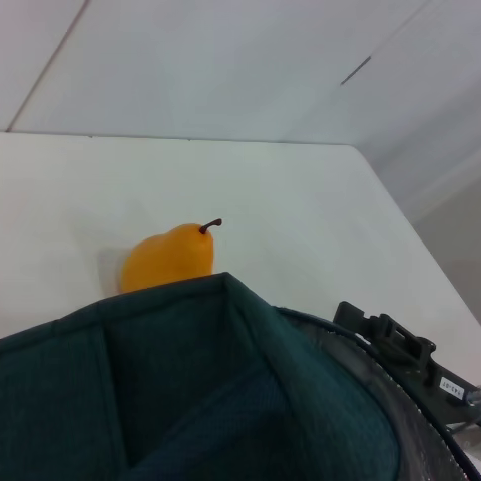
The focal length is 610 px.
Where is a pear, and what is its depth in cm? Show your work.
Location: (166, 259)
Opposite edges: (122, 265), (212, 246)
Size in pixels = sqrt((212 - 122)**2 + (265 - 246)**2) = 92 px
Real size ~ 7.1 cm
Distance from the camera = focal length * real size / size in pixels = 610 * 7.1 / 92 = 47.1 cm
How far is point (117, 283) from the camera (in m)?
0.471
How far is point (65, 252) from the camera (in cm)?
45.5
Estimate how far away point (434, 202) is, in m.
1.512
